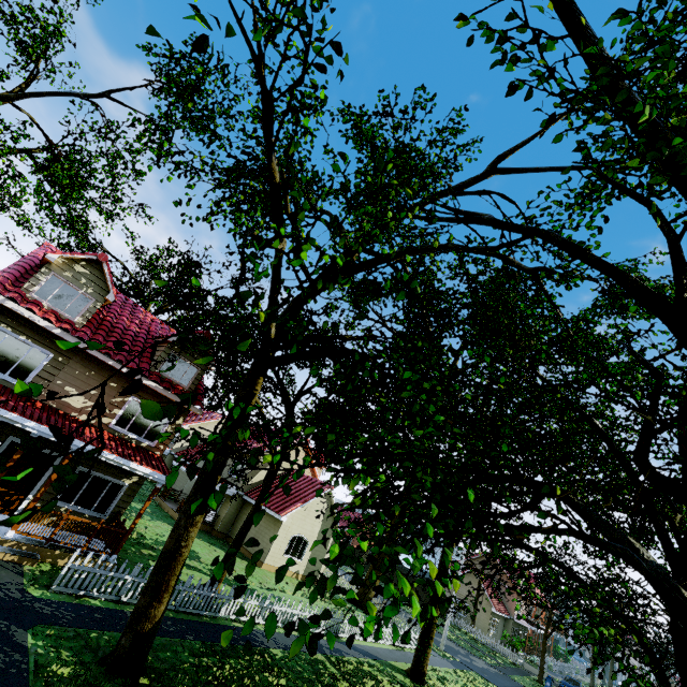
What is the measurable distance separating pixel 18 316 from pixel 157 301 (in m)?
12.2

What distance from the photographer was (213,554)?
20.6 meters

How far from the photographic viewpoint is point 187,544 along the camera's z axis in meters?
9.05

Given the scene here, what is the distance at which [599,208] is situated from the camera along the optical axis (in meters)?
7.21

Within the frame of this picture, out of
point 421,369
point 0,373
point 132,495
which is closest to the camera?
point 421,369

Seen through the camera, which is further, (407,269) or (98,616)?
(407,269)

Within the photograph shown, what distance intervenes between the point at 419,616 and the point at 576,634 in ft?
28.6

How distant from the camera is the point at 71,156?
2780cm

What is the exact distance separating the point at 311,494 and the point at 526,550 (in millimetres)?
15949

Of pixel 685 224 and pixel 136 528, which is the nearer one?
pixel 685 224

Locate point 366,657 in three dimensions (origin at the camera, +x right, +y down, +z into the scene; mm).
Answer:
(1101, 14982, 16391)

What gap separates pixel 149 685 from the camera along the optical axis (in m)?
8.06

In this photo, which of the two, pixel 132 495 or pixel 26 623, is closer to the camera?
pixel 26 623

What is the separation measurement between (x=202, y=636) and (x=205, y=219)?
1324 centimetres

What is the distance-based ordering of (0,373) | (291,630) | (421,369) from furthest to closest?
1. (0,373)
2. (421,369)
3. (291,630)

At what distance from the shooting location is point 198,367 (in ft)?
52.8

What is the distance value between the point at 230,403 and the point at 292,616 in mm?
17551

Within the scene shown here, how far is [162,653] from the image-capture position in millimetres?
9359

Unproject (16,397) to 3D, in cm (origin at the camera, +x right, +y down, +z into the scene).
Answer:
(-1073, 178, 1127)

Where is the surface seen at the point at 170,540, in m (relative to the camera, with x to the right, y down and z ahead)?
(-4.55, 5.17, 9.02)

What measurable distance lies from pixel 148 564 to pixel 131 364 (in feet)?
27.7

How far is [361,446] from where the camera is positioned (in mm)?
5883

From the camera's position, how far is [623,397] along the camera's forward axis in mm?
13195
